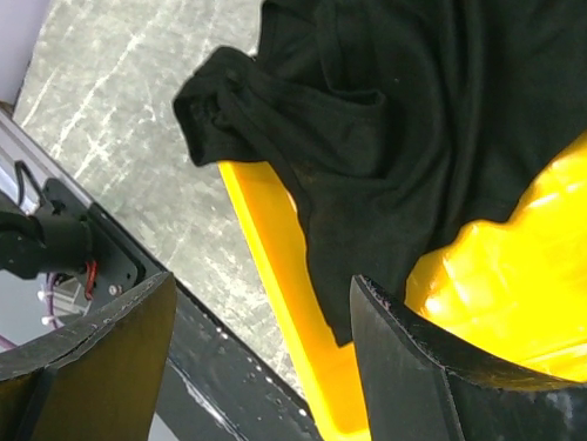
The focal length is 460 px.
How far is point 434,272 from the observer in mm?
316

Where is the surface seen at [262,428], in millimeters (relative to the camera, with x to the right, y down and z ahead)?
(-26, 176, 384)

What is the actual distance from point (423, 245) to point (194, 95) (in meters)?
0.200

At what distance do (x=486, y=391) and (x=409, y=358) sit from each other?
0.028m

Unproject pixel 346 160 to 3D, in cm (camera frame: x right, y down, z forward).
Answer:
(3.7, -4.2, 32.4)

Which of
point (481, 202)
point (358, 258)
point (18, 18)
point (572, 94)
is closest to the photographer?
point (572, 94)

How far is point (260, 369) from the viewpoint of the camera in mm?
389

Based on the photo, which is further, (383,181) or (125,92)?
(125,92)

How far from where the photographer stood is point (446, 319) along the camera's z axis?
31.2 cm

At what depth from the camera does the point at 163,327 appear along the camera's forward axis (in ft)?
0.432

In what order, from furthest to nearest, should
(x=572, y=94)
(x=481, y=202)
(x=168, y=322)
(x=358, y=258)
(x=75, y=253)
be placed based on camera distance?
(x=75, y=253) > (x=358, y=258) > (x=481, y=202) > (x=572, y=94) > (x=168, y=322)

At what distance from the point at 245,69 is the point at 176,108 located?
0.070 m

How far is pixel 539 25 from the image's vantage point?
250 millimetres

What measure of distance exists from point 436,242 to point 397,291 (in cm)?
4.2

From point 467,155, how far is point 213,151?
0.574 feet

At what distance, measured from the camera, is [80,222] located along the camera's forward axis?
49.2 cm

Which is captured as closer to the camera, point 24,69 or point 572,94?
point 572,94

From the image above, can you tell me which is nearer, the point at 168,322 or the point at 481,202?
the point at 168,322

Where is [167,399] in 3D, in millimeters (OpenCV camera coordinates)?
(-122, 173, 438)

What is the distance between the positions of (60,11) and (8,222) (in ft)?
1.016

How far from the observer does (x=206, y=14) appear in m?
0.437

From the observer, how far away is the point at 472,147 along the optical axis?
0.274m

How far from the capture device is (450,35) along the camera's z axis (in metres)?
0.262
